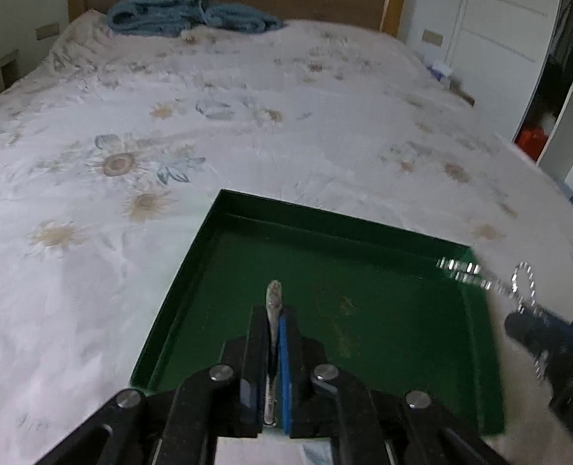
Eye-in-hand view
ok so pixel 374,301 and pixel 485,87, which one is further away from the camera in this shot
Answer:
pixel 485,87
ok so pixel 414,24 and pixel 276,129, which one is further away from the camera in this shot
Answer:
pixel 414,24
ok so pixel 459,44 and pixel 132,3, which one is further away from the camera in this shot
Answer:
pixel 459,44
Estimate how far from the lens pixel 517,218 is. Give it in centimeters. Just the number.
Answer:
42.3
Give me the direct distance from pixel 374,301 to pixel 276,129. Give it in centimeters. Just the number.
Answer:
34.1
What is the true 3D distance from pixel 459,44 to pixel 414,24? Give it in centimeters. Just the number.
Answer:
35.1
